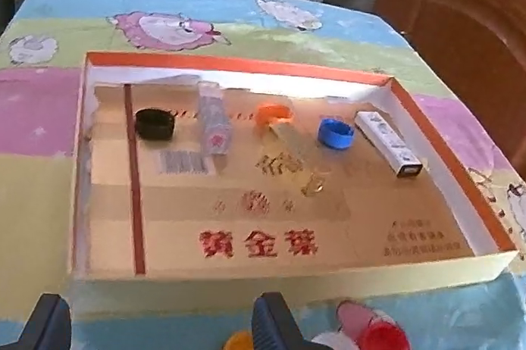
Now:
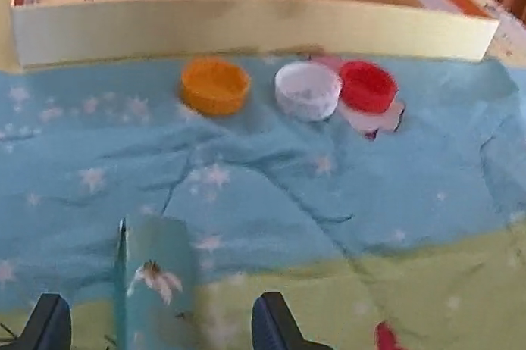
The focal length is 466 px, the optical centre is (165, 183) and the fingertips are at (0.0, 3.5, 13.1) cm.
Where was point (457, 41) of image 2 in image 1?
[476, 271]
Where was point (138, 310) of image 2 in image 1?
out of view
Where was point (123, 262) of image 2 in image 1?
out of view
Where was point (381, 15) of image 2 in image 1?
[411, 270]
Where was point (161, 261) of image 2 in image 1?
out of view
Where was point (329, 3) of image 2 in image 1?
[359, 270]
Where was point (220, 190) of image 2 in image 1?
out of view
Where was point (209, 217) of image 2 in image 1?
out of view
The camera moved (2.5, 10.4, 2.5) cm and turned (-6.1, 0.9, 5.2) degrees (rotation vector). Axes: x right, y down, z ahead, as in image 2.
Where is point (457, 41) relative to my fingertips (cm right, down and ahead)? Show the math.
Same point in image 1: (476, 271)
Lens distortion: too large to triangulate
Estimated depth ~ 24.6 cm
Right of the camera ~ 18.8 cm
Down from the camera ~ -9.2 cm
Offset = (right, down, depth) - fingertips = (18.8, -9.2, 24.6) - (0.0, 3.5, 13.1) = (18.8, -12.7, 11.5) cm
Between the fingers? no
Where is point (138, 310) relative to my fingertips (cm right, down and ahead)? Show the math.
Same point in image 1: out of view, so can't triangulate
Estimated depth ~ 12.7 cm
Right of the camera = (x - centre x) * depth / focal length = (138 - 165) * 12.7 / 466 = -0.7 cm
Down from the camera = (y - centre y) * depth / focal length = (310 - 183) * 12.7 / 466 = 3.5 cm
Offset = (right, down, depth) - fingertips = (-0.7, 3.5, 12.7) - (0.0, 3.5, 13.1) = (-0.7, 0.0, -0.4) cm
Between the fingers? yes
